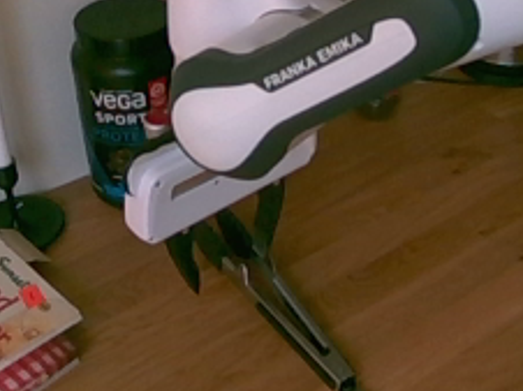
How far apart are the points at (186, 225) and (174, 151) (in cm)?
8.1
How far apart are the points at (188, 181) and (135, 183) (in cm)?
4.9
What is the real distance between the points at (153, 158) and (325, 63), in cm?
25.9
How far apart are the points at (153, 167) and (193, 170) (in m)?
0.037
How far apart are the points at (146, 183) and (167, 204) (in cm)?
3.2
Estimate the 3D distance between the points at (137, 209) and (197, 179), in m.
0.058
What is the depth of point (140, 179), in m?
0.785
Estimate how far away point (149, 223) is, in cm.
79.5
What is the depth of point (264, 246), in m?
0.938
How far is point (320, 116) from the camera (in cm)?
60.2
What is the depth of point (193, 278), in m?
0.877
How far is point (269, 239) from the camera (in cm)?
93.1
